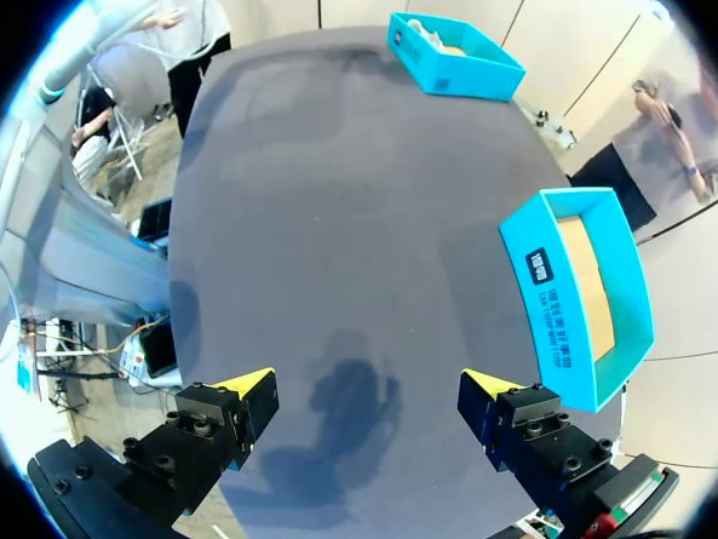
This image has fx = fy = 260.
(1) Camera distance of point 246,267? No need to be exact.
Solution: Somewhere near 16 inches.
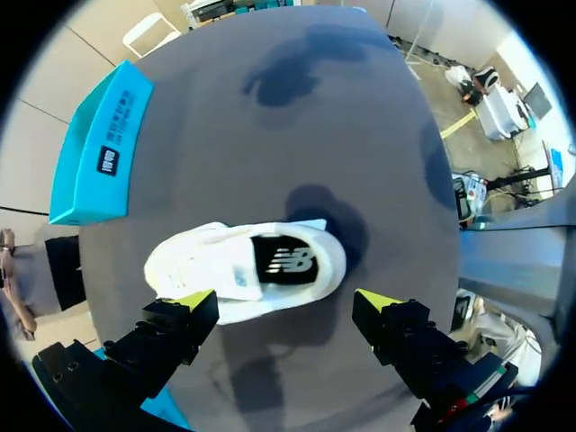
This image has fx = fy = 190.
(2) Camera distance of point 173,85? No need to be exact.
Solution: Somewhere near 12 inches.
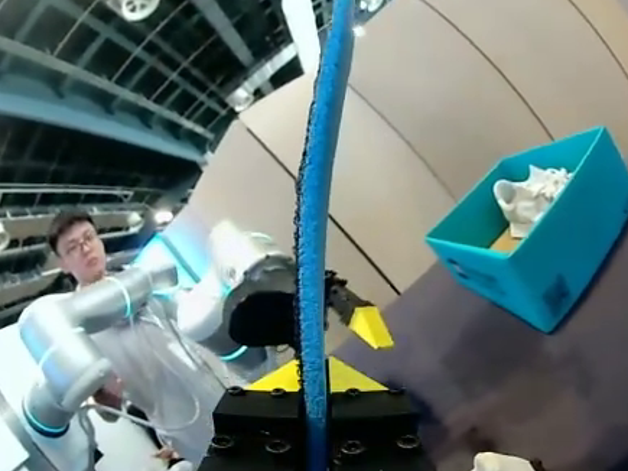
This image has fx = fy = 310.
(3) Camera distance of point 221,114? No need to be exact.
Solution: Somewhere near 258 inches.
